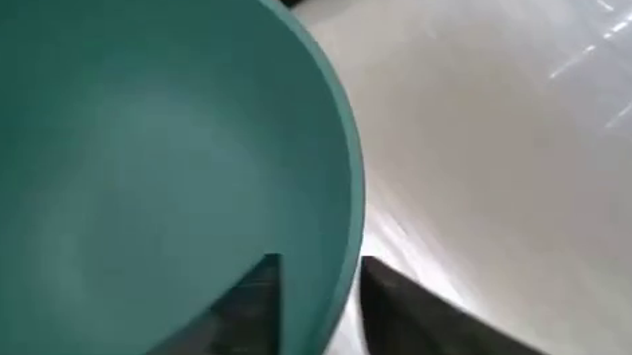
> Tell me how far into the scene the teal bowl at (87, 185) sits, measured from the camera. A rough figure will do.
About 16cm
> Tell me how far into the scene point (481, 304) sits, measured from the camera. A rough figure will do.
About 17cm
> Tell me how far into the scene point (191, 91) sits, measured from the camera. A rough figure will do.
About 16cm
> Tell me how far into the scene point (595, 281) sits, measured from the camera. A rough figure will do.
About 18cm
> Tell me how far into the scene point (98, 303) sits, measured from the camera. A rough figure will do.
About 14cm
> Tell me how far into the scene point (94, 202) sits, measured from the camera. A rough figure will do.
About 16cm
